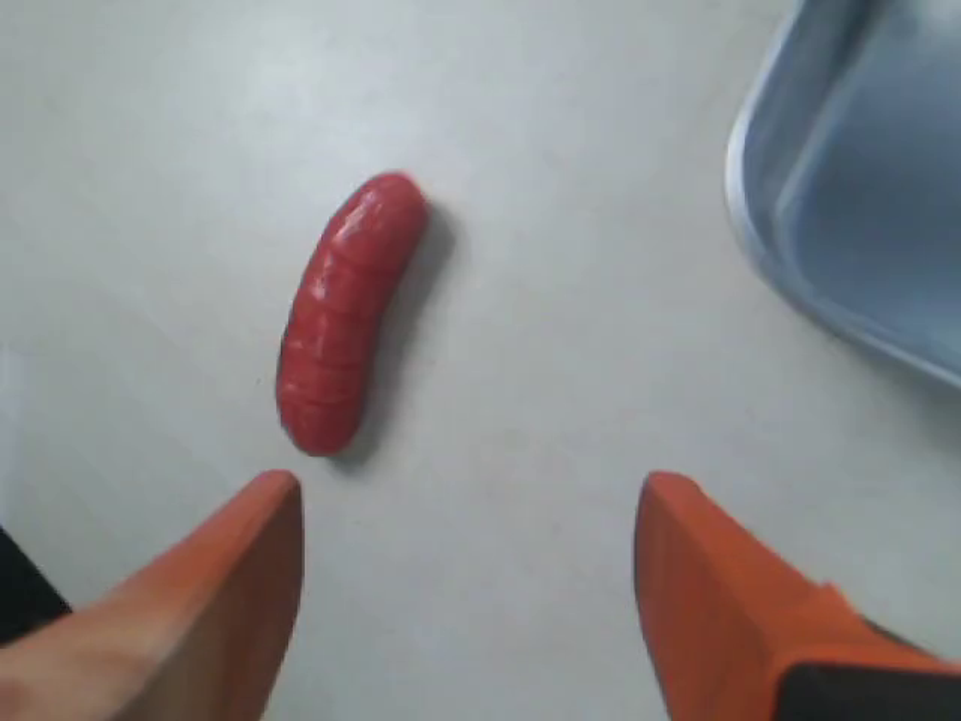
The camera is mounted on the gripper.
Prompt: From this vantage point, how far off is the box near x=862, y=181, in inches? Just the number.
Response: 8

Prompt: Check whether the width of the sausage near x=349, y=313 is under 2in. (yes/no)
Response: Yes.

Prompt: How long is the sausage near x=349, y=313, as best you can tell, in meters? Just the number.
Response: 0.09

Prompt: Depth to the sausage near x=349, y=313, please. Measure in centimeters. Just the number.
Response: 23

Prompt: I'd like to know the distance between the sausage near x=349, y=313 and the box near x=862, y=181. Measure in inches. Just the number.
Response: 6

